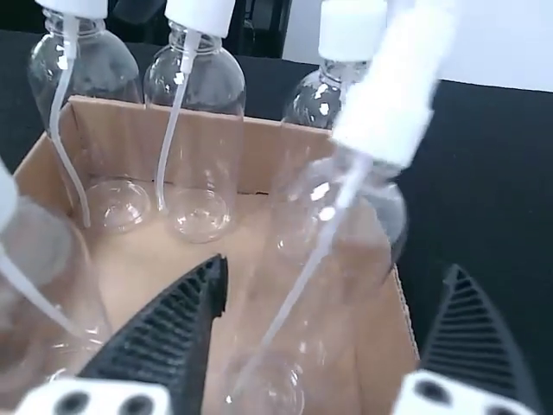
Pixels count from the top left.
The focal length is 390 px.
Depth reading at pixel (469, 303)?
Approx. 9.5 centimetres.
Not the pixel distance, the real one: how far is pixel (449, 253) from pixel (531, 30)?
Approx. 59.9 centimetres.
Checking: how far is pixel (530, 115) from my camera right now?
Approx. 35.8 centimetres.
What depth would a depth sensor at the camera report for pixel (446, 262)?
Approx. 23.0 centimetres.
